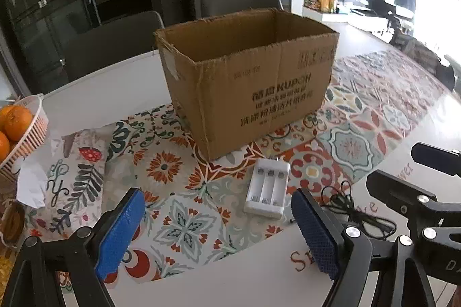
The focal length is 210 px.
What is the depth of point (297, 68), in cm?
24.2
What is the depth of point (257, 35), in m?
0.350
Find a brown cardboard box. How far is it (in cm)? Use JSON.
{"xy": [243, 74], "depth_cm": 21.0}
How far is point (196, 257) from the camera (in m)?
0.203
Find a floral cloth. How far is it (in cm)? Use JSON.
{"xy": [195, 222], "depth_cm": 23.3}
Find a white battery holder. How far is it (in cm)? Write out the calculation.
Location: (266, 194)
Edges: (250, 183), (286, 191)
Span in the image = √((286 − 250)² + (191 − 183)²) = 37 px
True span ≈ 4.7 cm
Distance from the camera = focal length × true span ÷ span in the image = 210 × 4.7 ÷ 37 = 26.7 cm
